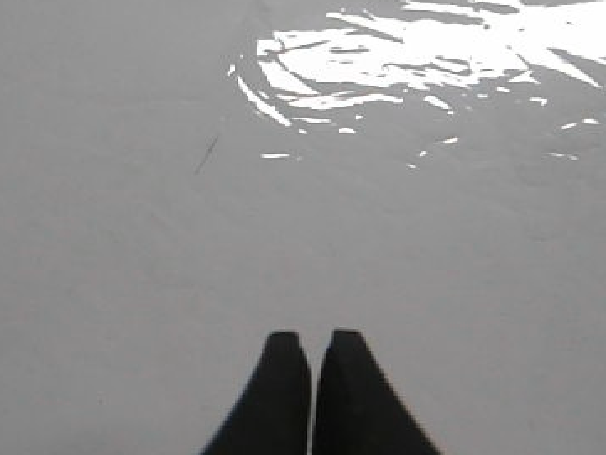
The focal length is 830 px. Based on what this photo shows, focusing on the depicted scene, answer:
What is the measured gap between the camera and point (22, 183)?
0.937 feet

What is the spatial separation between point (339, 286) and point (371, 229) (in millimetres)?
23

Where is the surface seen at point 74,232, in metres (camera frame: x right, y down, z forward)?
(-0.077, 0.001, 0.282)

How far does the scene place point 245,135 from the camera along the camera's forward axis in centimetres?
29.6

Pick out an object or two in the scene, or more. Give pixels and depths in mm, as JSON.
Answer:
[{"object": "board", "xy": [109, 121], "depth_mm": 294}]

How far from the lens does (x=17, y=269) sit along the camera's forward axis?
0.277m

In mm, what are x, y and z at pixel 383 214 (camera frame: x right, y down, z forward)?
(28, -5, 290)

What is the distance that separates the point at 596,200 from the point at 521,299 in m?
0.047

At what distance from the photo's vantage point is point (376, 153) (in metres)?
0.296

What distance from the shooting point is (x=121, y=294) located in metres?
0.277

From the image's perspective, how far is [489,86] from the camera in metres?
0.307

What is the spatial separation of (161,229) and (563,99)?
155 millimetres

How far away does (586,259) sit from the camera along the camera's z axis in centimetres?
28.8

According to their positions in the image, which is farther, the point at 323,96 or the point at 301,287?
the point at 323,96

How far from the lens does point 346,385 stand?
97 mm

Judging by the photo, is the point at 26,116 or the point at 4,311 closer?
the point at 4,311

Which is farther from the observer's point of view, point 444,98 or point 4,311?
point 444,98

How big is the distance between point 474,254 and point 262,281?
0.073 metres
